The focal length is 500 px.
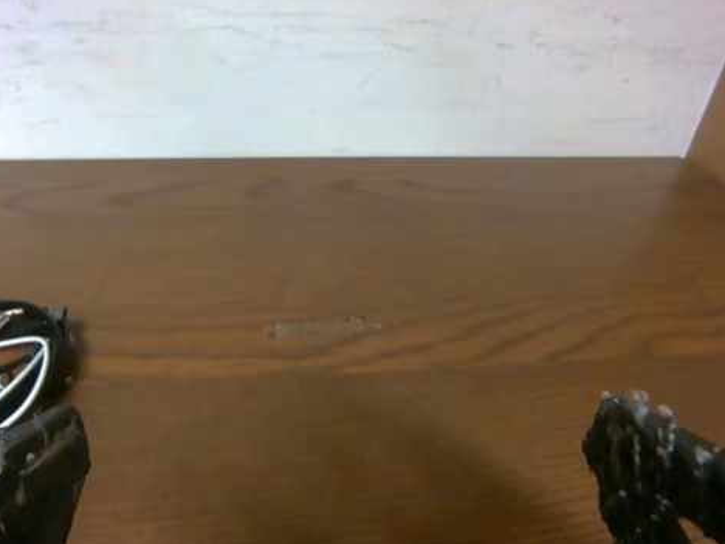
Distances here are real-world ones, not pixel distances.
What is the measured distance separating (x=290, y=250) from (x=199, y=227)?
93mm

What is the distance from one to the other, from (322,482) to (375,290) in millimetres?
169

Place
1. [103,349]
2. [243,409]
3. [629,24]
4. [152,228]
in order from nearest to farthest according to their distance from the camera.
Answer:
[243,409], [103,349], [152,228], [629,24]

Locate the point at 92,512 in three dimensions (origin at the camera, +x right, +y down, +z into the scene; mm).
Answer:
(-130, 115, 231)

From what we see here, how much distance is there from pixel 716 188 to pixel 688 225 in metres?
0.130

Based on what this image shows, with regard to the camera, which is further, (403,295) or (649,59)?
(649,59)

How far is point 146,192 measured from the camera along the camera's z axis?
0.498 meters

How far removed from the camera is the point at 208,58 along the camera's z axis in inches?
20.39

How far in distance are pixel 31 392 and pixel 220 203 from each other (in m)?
0.274

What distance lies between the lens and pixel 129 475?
0.249m

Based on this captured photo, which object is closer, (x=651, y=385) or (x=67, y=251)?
(x=651, y=385)

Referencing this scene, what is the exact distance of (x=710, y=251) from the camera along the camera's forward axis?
1.596 ft

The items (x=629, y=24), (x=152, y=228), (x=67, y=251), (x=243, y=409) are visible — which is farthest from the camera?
(x=629, y=24)

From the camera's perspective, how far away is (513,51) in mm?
571

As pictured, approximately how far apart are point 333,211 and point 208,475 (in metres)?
0.295

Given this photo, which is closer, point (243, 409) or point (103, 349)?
point (243, 409)

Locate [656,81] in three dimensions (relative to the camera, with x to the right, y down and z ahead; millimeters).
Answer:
(349, -227, 620)

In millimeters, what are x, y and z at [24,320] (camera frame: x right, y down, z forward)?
(-219, 31, 309)

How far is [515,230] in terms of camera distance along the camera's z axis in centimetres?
49.2

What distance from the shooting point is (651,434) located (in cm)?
8.4

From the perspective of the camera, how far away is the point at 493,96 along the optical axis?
0.597 m

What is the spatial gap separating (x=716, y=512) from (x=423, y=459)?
8.53 inches

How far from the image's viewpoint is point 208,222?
1.506 ft
